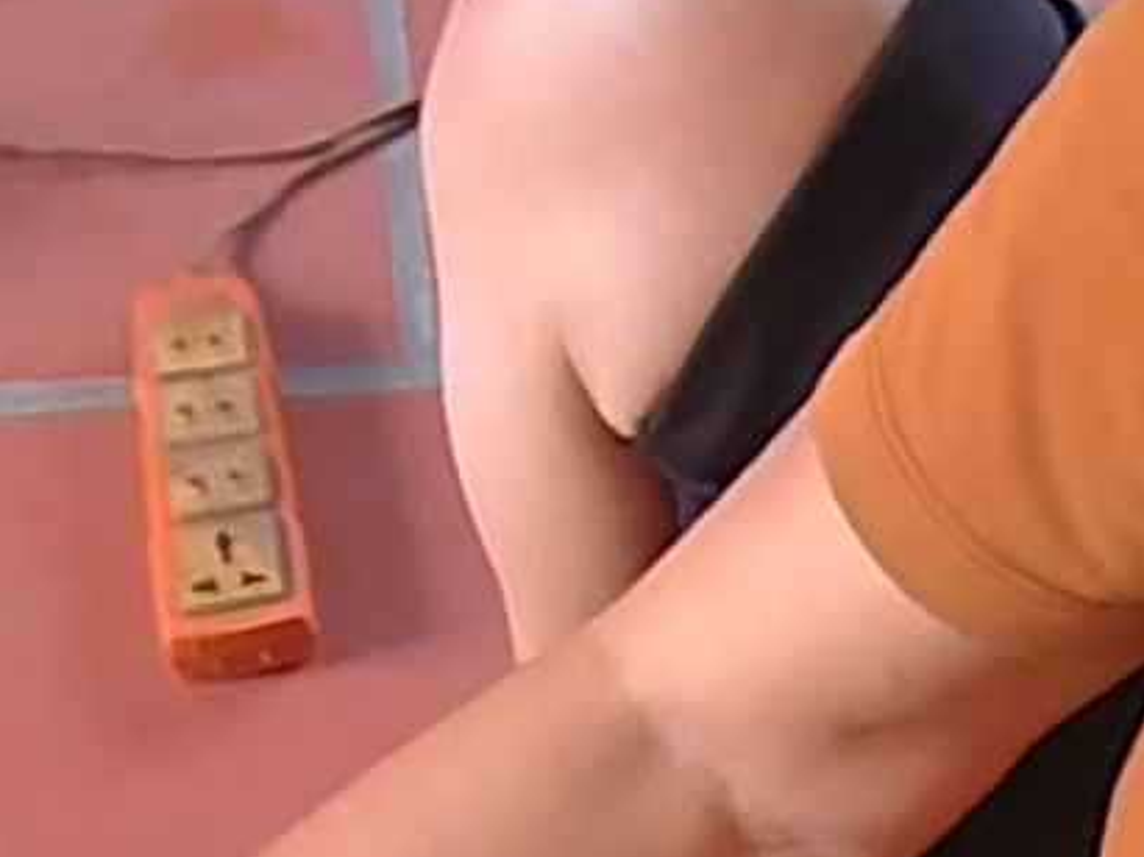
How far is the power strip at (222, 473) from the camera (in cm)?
81.6
